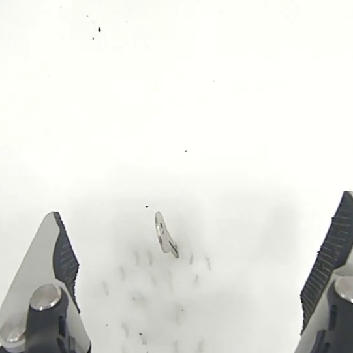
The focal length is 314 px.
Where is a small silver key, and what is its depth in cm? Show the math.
Location: (165, 233)
Edge pixels: (154, 217), (174, 257)
Apparent size = √((174 - 154)² + (257 - 217)²) = 45 px
True size ≈ 2.2 cm
Distance from the camera = focal length · true size / apparent size = 314 · 2.2 / 45 = 15.4 cm
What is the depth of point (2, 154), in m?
0.165
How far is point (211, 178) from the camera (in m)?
0.158
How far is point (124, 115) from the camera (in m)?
0.161
